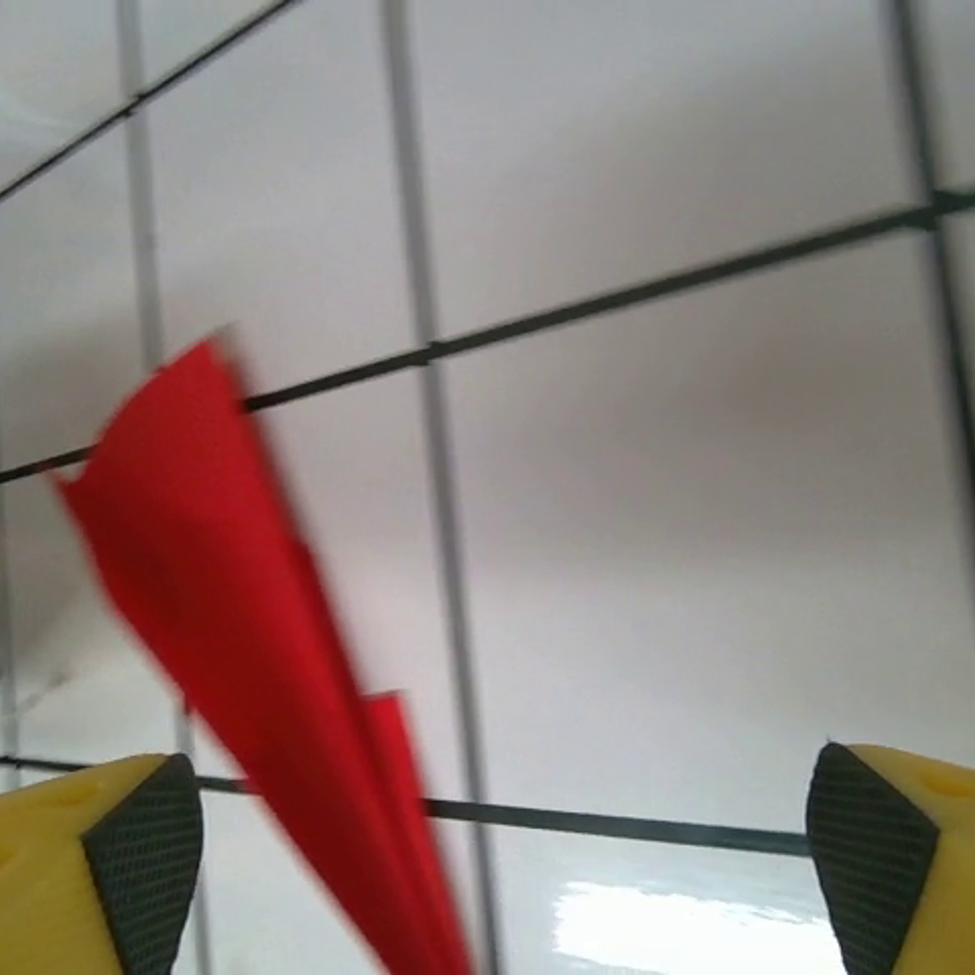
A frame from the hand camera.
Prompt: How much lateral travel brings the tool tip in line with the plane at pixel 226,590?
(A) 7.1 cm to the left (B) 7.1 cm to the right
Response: (A)

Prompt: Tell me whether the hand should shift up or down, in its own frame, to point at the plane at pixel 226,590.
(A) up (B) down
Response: (B)

